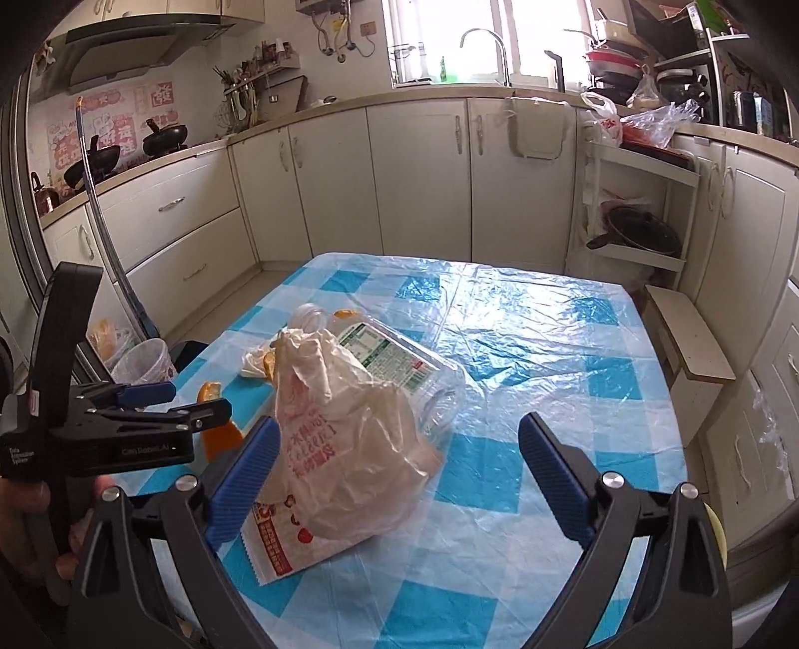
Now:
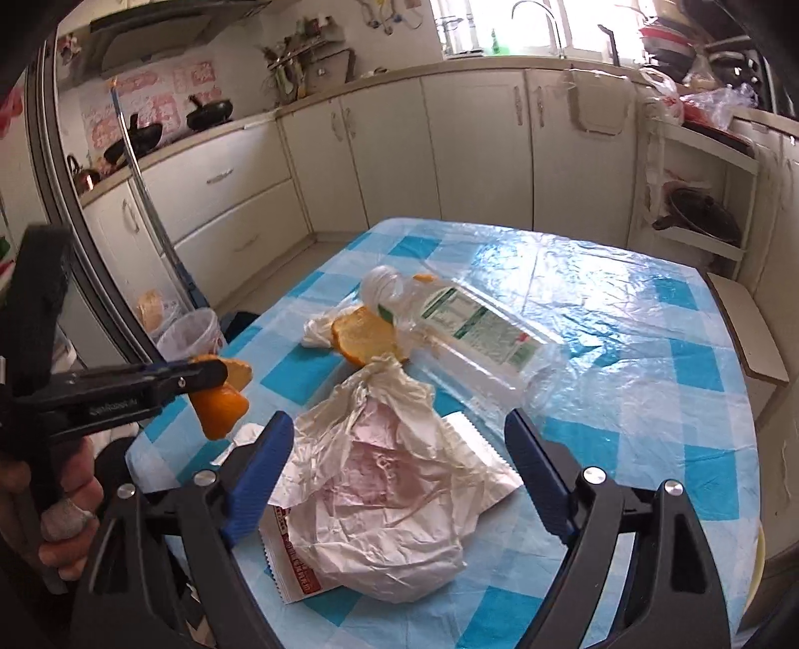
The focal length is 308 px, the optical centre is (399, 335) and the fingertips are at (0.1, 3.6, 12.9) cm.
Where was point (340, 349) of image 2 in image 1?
[271, 379]
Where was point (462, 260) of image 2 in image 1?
[386, 293]
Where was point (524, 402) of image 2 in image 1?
[422, 420]
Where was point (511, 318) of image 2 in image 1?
[410, 348]
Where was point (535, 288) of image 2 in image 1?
[452, 316]
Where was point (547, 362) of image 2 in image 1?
[441, 385]
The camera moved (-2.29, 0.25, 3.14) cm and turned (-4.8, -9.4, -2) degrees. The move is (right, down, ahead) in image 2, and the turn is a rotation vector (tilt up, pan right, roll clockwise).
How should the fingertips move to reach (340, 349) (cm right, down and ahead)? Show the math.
Match in image 1: (271, 379)
Lens distortion: too large to triangulate
Depth ≈ 21.8 cm
Right of the camera = (x − centre x) × depth ÷ focal length = (340 − 399) × 21.8 ÷ 308 = -4.2 cm
Down from the camera = (y − centre y) × depth ÷ focal length = (349 − 335) × 21.8 ÷ 308 = 1.0 cm
Offset = (right, down, depth) − fingertips = (-4.2, 1.0, 21.8) − (0.1, 3.6, 12.9) = (-4.3, -2.6, 8.9) cm
Would the fingertips close on that exact spot? no
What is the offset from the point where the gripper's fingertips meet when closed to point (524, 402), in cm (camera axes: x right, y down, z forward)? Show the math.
Match in image 1: (422, 420)
Lens distortion: too large to triangulate
Depth ≈ 14.4 cm
Right of the camera ≈ 6.3 cm
Down from the camera ≈ 3.4 cm
Offset = (right, down, depth) − fingertips = (6.3, 3.4, 14.4) − (0.1, 3.6, 12.9) = (6.2, -0.2, 1.5) cm
Would the fingertips close on that exact spot? no
